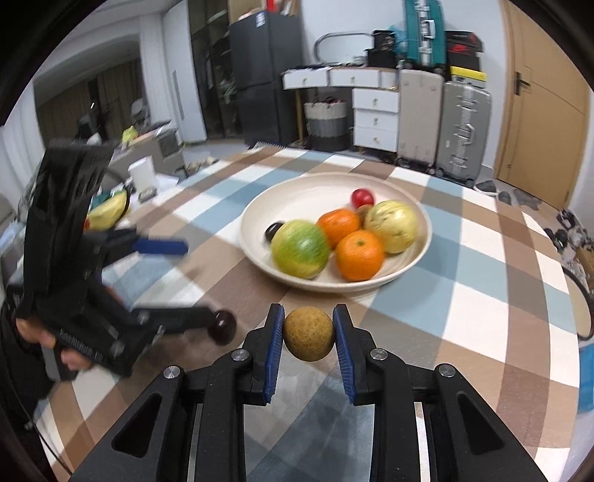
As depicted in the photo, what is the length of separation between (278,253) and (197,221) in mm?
185

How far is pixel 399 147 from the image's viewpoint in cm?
143.8

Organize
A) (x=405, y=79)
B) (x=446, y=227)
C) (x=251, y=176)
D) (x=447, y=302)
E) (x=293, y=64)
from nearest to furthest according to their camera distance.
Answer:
(x=447, y=302) < (x=446, y=227) < (x=251, y=176) < (x=405, y=79) < (x=293, y=64)

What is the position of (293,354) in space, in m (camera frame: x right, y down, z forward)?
(-0.007, 0.050, 0.108)

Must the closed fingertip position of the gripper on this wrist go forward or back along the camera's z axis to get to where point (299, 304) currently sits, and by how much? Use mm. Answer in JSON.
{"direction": "forward", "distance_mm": 52}

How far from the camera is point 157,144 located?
996 millimetres

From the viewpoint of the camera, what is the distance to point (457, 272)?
0.189m

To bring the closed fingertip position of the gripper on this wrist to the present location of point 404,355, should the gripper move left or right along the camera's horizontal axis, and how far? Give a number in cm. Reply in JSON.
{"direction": "right", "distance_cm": 6.7}

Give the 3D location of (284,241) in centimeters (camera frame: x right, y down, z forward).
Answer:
(-1.7, -1.1, 16.7)

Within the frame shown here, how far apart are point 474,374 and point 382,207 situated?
157 millimetres

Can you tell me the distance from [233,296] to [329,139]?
5.922 feet

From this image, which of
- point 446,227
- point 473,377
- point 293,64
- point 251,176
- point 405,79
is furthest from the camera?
point 293,64

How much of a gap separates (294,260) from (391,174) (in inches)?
11.23

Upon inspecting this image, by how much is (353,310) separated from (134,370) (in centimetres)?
19.4

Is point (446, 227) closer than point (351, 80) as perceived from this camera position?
Yes

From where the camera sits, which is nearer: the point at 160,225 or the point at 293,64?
the point at 160,225

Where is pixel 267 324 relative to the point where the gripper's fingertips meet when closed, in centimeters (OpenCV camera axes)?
(-2.0, -0.5, -2.9)

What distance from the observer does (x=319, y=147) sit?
1762 mm

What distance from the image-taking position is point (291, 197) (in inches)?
11.37

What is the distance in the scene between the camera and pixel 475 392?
5.2 centimetres

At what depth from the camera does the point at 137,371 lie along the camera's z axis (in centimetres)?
13.3

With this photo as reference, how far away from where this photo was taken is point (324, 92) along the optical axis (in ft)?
5.855

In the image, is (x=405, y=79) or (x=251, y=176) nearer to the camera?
(x=251, y=176)

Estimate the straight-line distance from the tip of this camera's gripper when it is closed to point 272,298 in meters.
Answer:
0.065

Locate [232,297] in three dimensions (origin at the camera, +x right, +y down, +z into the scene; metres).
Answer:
(-0.066, 0.036, 0.190)

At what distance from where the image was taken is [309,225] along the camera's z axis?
0.174m

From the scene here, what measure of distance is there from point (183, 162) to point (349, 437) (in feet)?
6.575
